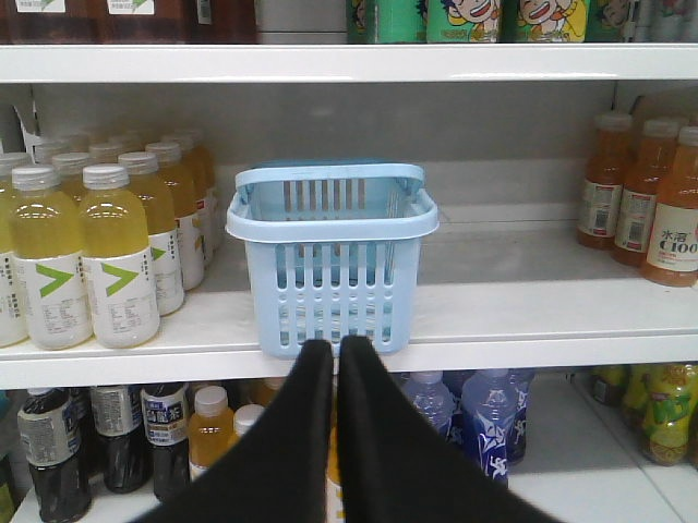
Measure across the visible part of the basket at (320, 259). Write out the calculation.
Real size ≈ 15.9 cm
Endpoints: (247, 263), (419, 254)
Size in pixels = √((419 − 247)² + (263 − 254)²) = 172 px
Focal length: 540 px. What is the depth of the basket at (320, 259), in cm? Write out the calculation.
Distance = focal length × real size / size in pixels = 540 × 15.9 / 172 = 49.9 cm
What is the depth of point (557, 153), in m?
0.87
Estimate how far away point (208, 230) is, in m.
0.75
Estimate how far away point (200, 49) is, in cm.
45.3
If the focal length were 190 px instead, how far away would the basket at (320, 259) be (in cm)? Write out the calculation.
Distance = focal length × real size / size in pixels = 190 × 15.9 / 172 = 17.6 cm
